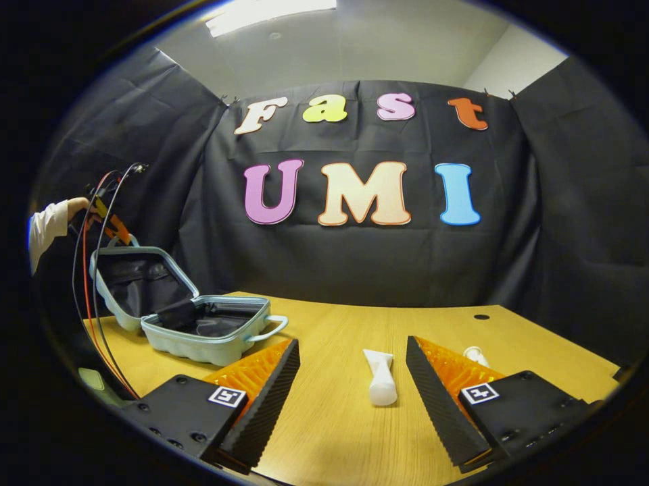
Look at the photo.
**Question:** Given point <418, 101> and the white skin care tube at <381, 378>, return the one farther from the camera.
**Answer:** point <418, 101>

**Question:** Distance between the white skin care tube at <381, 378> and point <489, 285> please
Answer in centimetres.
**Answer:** about 80.3 centimeters

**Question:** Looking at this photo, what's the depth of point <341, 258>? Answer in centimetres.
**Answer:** about 88.5 centimeters

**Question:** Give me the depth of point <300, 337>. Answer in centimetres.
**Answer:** about 49.2 centimeters

